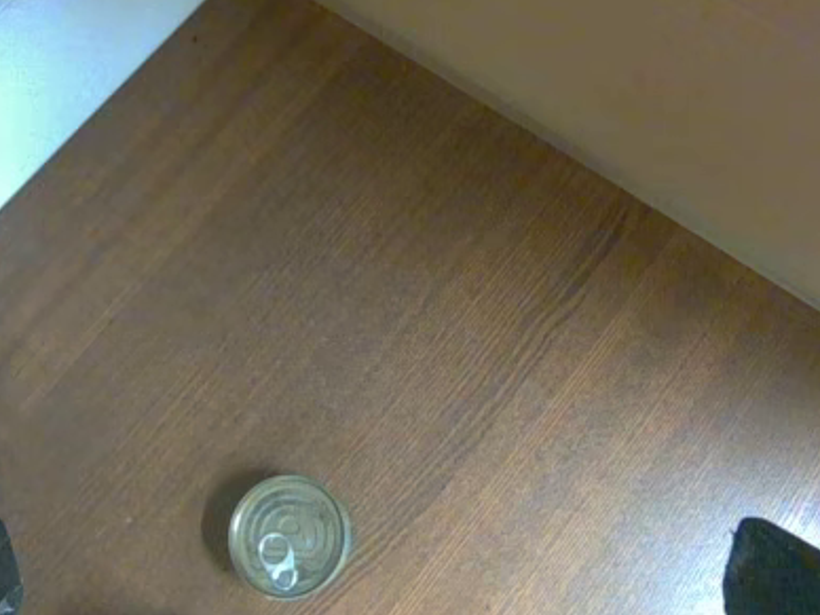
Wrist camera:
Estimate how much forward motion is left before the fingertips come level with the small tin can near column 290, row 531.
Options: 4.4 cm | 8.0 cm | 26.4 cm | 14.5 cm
26.4 cm
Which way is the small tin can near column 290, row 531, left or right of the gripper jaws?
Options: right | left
left
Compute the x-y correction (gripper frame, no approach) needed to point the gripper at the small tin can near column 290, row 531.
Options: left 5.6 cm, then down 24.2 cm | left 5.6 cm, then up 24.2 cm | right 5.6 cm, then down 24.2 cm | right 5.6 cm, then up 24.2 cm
left 5.6 cm, then down 24.2 cm
